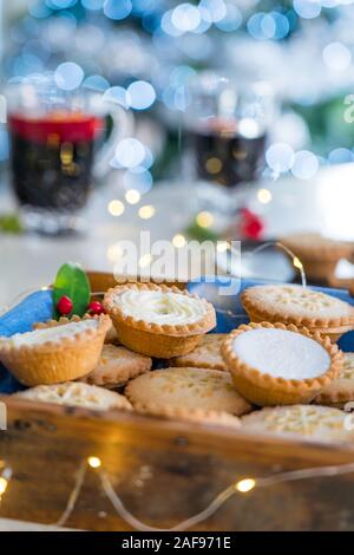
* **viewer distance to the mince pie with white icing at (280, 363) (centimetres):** 74.0
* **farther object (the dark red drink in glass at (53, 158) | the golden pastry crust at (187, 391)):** dark red drink in glass
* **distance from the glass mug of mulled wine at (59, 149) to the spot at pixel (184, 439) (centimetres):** 61.4
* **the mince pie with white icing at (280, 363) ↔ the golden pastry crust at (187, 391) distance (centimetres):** 5.3
